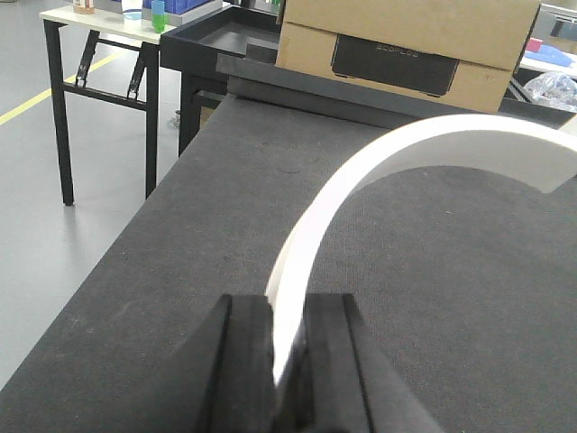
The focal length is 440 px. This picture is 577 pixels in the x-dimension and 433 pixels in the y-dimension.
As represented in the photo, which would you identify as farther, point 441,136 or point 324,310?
point 441,136

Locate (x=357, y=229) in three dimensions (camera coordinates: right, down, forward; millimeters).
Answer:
(114, 42, 628)

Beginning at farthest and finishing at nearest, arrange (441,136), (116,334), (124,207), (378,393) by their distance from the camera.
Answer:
(124,207) > (116,334) > (441,136) > (378,393)

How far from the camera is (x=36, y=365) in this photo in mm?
388

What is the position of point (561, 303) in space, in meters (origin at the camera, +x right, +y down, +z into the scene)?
(0.359, 0.130, 0.564)

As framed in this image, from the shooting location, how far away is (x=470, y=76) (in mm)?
914

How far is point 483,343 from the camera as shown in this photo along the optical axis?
1.587ft

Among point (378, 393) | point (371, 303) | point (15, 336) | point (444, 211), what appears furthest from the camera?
point (15, 336)

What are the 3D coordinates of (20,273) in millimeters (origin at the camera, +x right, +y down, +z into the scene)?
(-905, 259, 1577)

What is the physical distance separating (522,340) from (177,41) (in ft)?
4.21

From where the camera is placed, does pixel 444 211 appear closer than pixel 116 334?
No

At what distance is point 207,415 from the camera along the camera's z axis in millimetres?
69

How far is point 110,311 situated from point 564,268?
0.60m

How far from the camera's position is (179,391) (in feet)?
0.24

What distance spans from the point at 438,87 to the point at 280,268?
925mm

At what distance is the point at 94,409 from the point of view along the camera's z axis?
359 millimetres

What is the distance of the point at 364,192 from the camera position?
0.71m

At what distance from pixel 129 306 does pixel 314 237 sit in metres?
0.39

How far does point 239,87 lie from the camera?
98.2cm

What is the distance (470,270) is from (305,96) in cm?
53.3

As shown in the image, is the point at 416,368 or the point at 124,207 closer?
the point at 416,368

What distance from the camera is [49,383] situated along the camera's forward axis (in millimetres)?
374

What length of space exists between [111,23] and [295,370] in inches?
65.04
